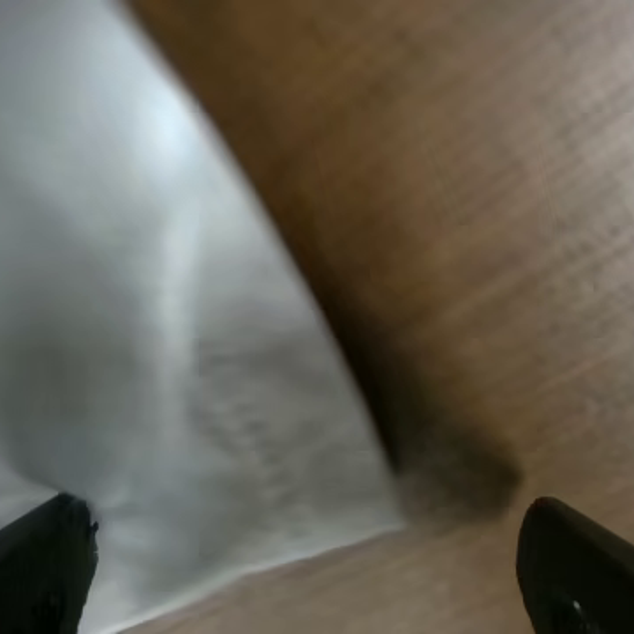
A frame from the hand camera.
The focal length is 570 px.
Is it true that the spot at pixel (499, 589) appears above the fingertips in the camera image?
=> Nope.
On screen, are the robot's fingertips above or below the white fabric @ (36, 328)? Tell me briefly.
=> In the image, the robot's fingertips are below the white fabric @ (36, 328).
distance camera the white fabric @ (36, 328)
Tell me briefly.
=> The white fabric sits about 0.08 m away.
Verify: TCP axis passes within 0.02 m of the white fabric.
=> nope
